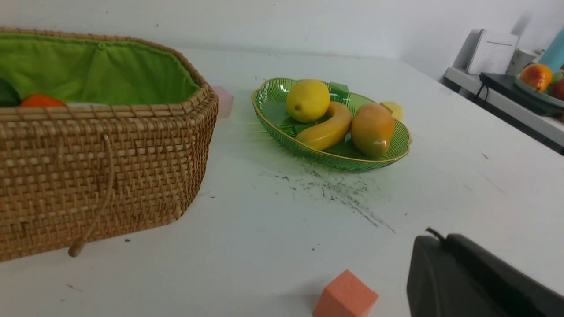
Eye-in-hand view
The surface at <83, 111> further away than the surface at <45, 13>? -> no
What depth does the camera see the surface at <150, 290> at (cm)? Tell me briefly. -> Around 31.8 centimeters.
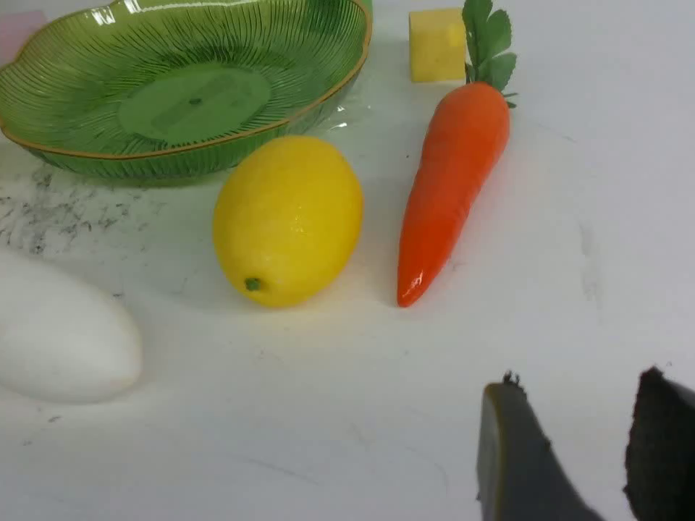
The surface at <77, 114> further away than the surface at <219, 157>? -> yes
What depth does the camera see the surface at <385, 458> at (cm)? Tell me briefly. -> Around 24.1 centimeters.
